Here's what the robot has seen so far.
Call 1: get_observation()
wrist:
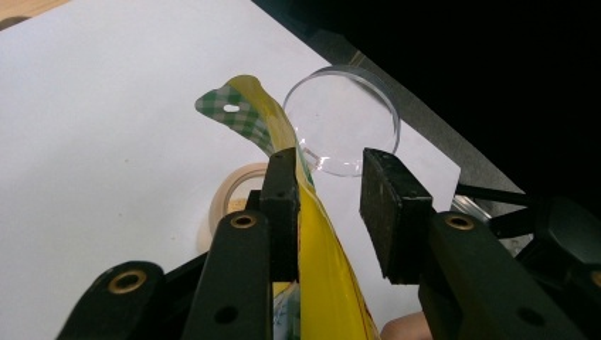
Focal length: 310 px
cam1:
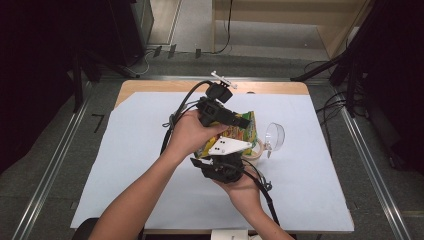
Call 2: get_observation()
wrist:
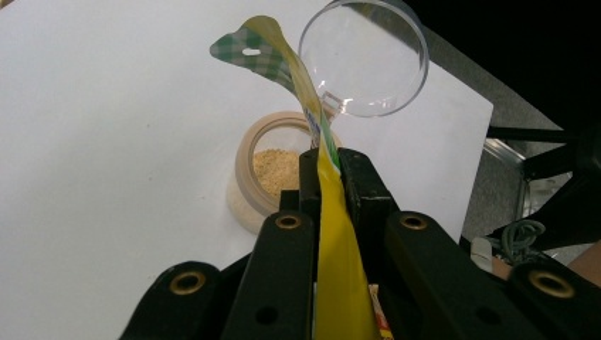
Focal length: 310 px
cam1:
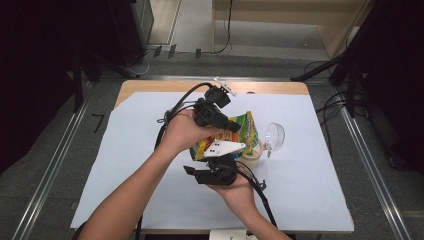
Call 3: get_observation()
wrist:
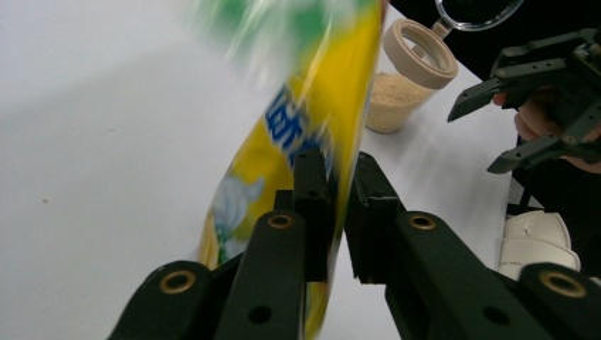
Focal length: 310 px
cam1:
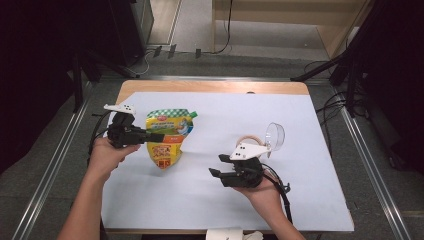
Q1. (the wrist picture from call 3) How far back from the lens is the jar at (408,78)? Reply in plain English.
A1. 28.5cm, roughly.

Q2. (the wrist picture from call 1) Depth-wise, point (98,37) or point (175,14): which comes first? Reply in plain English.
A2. Point (98,37) sits closer.

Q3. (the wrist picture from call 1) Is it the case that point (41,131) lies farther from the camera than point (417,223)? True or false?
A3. true

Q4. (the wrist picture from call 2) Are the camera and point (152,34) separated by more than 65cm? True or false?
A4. false

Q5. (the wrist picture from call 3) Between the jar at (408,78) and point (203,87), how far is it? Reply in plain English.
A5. Straight line: 18.8cm.

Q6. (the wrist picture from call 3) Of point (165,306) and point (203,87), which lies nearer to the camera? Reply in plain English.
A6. Point (165,306), by the look of it.

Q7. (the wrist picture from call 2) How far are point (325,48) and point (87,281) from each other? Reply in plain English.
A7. 24.3cm

